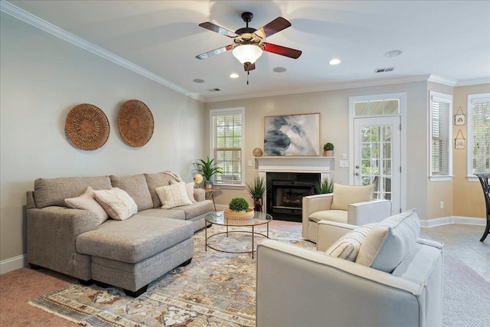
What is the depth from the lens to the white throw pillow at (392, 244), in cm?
110.4
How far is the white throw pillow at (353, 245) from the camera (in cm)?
122.9
